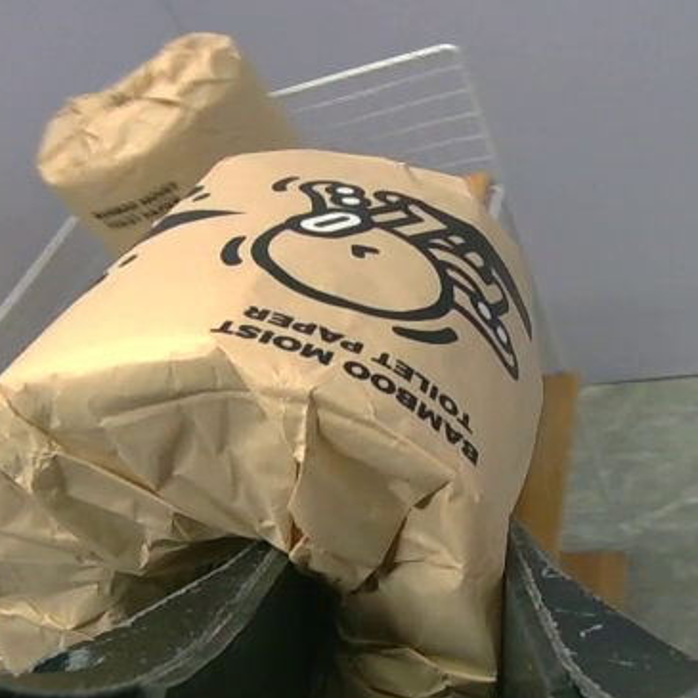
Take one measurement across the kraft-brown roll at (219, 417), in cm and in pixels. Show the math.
Actual size ~ 7.7 cm
Opposite edges: (33, 343), (506, 531)
Size in pixels = sqrt((506 - 33)**2 + (531 - 343)**2) = 509 px
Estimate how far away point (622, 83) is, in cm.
56.6
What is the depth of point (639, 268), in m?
0.708
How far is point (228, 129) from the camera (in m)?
0.291
